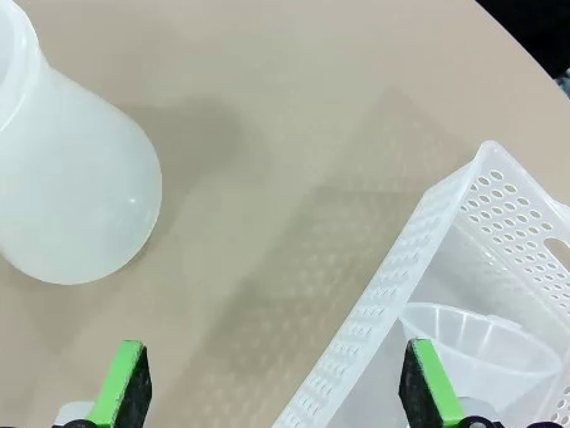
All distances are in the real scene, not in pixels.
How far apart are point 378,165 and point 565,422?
0.241 metres

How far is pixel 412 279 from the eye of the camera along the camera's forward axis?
0.212 meters

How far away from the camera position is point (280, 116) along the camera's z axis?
0.932ft

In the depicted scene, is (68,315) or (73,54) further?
(73,54)

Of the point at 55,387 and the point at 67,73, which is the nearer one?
the point at 55,387

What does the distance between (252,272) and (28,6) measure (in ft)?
0.782

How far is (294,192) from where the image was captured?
0.911ft

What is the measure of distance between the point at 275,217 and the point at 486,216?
0.137 m

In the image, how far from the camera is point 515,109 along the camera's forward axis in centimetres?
33.0

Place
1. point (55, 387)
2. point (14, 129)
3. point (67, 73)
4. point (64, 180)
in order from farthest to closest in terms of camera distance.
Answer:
point (67, 73), point (55, 387), point (64, 180), point (14, 129)

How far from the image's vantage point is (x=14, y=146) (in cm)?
10.5

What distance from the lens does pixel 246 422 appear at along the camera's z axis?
0.817 ft

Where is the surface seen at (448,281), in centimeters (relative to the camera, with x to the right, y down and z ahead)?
(11.0, 4.5, 29.1)

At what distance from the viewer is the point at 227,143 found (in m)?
0.274

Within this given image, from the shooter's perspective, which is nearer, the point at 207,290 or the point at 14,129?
the point at 14,129

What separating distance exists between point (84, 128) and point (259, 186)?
0.139 metres

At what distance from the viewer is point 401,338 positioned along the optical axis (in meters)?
0.278

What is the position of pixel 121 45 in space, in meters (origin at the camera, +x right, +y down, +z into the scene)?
(-0.105, -0.109, 0.269)

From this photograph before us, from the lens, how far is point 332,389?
0.200 m

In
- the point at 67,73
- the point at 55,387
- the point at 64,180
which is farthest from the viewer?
the point at 67,73

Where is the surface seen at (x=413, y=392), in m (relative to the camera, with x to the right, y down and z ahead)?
(0.040, 0.055, 0.131)

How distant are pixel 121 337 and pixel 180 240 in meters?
0.066

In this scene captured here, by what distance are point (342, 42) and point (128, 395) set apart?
267 millimetres
